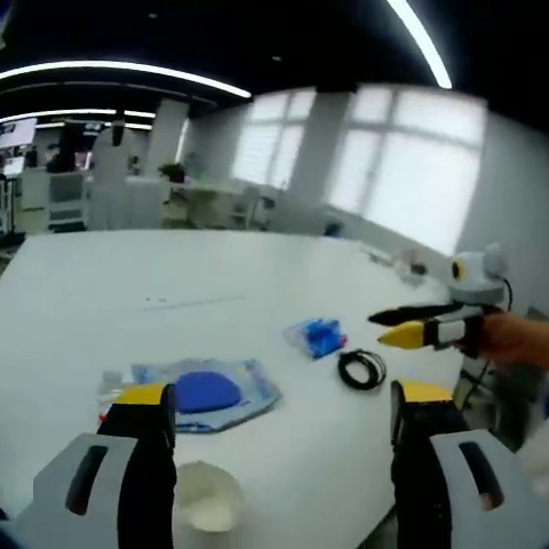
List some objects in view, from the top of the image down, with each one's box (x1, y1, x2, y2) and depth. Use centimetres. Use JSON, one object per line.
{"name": "green potted plant", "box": [158, 162, 185, 183], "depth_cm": 305.7}
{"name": "office chair", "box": [230, 184, 261, 230], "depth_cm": 316.7}
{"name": "small blue plastic packet", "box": [284, 318, 348, 360], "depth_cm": 53.5}
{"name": "coiled black cable", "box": [337, 349, 387, 391], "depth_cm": 51.7}

